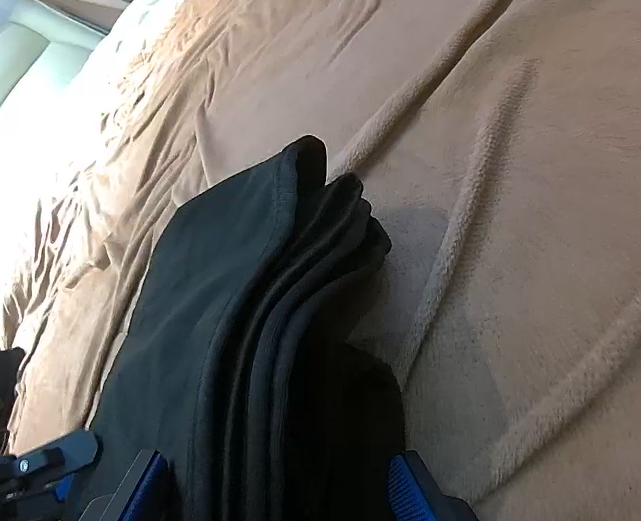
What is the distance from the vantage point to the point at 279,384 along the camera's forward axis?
98 millimetres

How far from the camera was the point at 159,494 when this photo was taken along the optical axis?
89 mm

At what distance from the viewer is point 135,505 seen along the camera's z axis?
7.6 cm

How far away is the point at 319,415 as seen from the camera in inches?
4.05

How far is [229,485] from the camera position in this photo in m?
0.088

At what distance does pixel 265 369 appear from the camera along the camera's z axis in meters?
0.100
